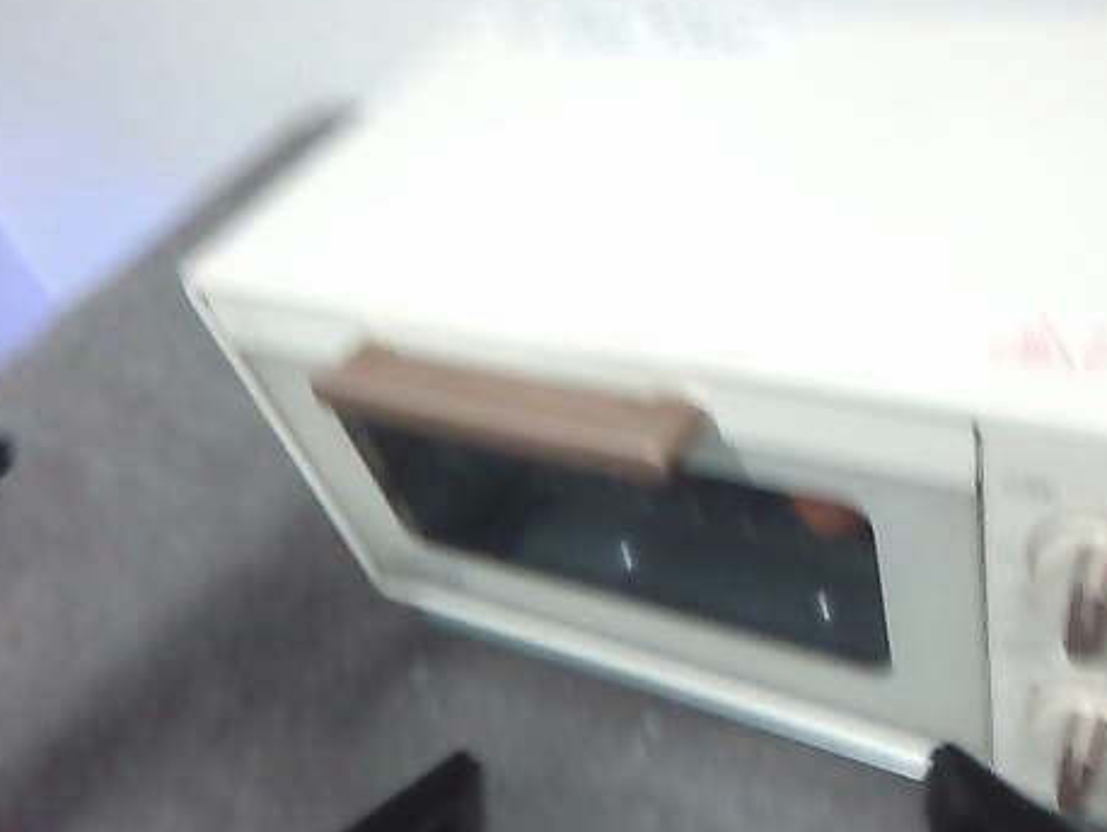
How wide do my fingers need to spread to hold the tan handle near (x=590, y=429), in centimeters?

Approx. 2.5 centimeters

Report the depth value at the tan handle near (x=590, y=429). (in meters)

Approx. 0.312 meters

